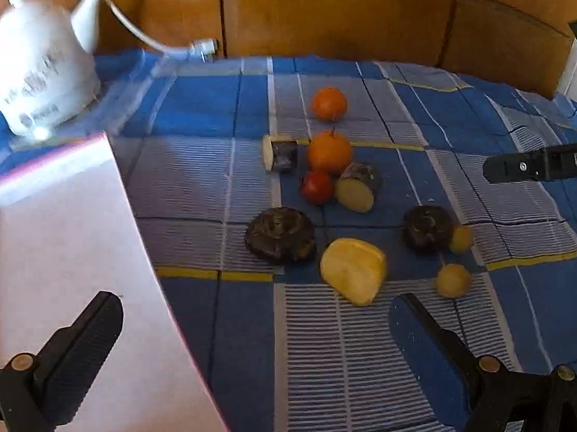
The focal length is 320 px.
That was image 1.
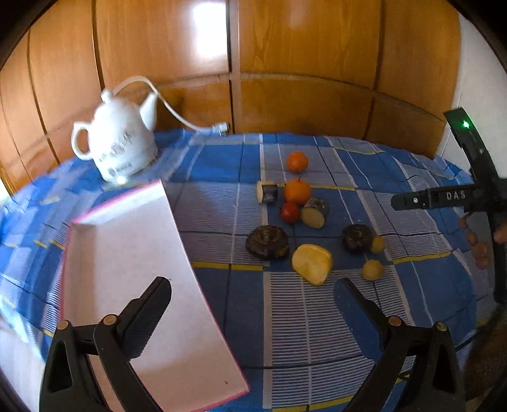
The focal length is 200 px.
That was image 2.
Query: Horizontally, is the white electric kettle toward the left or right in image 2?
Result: Left.
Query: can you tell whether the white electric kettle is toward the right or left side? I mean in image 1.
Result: Left.
